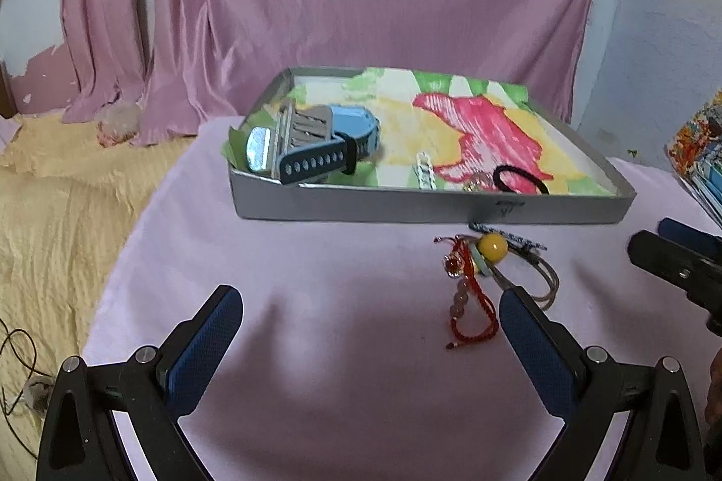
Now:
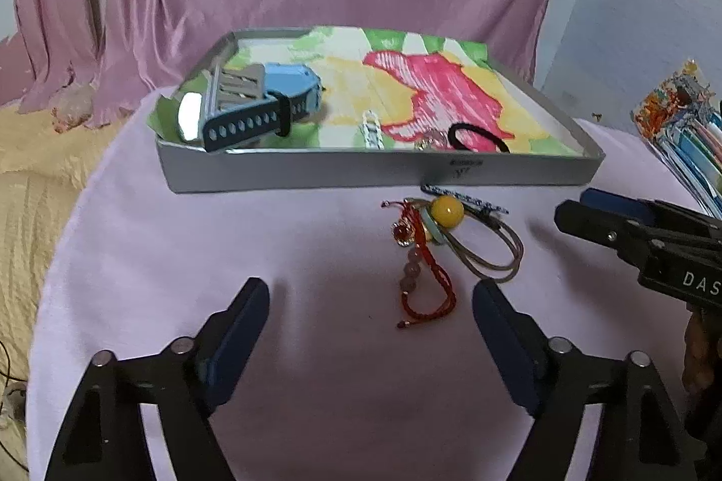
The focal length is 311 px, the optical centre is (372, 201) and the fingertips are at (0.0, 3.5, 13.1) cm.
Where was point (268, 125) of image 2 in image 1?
[336, 163]
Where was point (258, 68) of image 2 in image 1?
[325, 110]
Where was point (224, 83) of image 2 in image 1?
[296, 123]
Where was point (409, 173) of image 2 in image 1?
[459, 212]
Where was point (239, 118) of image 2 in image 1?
[311, 156]
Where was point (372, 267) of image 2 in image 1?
[425, 294]
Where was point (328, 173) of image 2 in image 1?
[387, 209]
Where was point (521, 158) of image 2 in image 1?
[559, 199]
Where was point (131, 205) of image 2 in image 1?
[197, 225]
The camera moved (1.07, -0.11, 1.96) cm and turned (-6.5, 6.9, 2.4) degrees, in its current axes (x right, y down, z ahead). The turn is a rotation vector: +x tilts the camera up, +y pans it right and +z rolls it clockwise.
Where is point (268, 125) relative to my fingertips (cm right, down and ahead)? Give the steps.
Same point in image 1: (336, 163)
Lens distortion: too large to triangulate
Depth: about 15.9 cm
Right of the camera: about -5.6 cm
Down from the camera: about -4.1 cm
From the fingertips = (right, down, depth) - fingertips = (-5.6, -4.1, 15.9) - (0.0, 3.5, 13.1) = (-5.6, -7.6, 2.8) cm
Between the fingers? no
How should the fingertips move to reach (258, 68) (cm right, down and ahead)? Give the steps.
Same point in image 1: (325, 110)
Lens distortion: too large to triangulate
Depth: about 15.9 cm
Right of the camera: about -6.6 cm
Down from the camera: about -7.6 cm
From the fingertips = (right, down, depth) - fingertips = (-6.6, -7.6, 15.9) - (0.0, 3.5, 13.1) = (-6.6, -11.1, 2.8) cm
Between the fingers? no
